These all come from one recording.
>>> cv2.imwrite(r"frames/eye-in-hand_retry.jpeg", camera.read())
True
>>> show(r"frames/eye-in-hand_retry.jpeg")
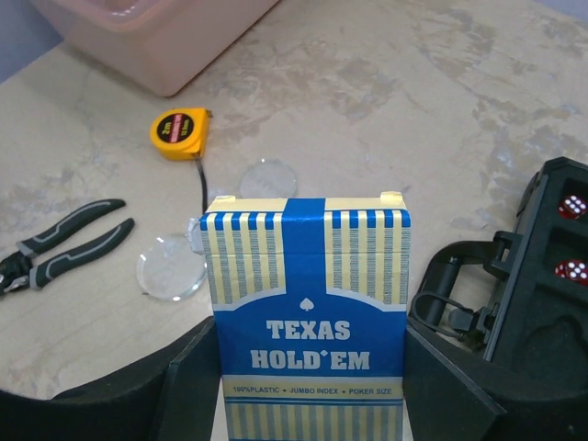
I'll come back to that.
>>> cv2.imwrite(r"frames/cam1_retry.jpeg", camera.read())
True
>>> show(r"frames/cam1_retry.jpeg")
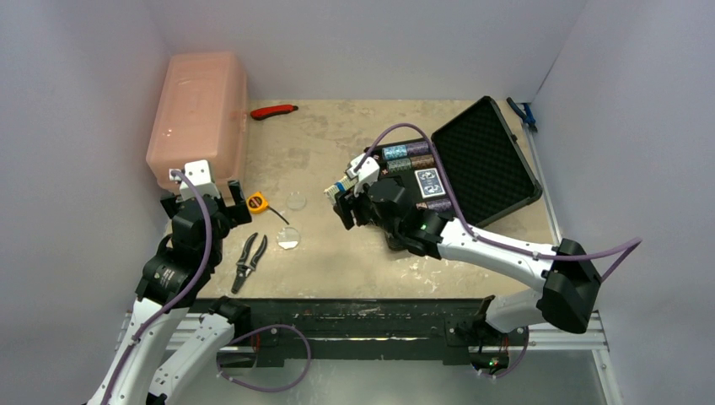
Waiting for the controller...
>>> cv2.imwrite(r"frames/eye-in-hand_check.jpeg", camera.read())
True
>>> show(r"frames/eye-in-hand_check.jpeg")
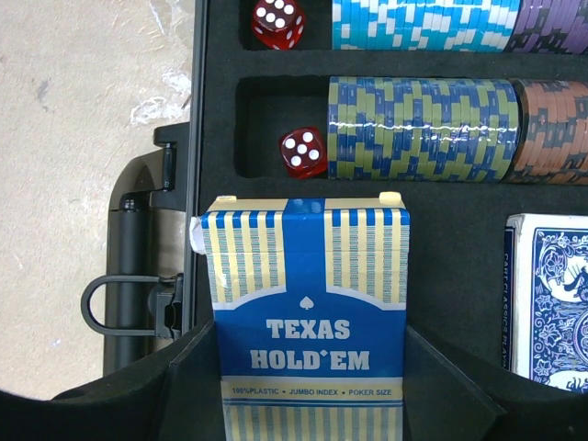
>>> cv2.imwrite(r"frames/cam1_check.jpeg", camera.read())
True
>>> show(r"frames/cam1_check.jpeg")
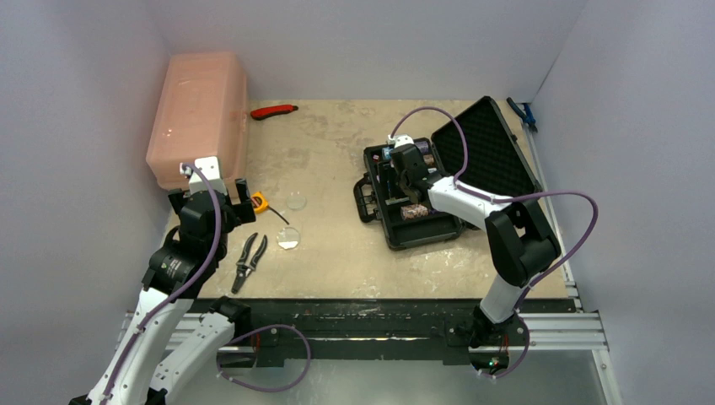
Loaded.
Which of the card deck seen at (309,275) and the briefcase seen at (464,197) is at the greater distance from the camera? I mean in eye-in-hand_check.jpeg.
The briefcase.
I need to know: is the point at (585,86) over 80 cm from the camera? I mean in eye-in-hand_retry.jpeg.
No.
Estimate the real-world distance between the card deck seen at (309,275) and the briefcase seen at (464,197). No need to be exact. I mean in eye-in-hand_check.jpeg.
Around 8 cm.
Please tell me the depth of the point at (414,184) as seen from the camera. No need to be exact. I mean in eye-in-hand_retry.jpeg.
Around 39 cm.
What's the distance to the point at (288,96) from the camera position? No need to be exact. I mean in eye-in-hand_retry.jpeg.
Around 46 cm.
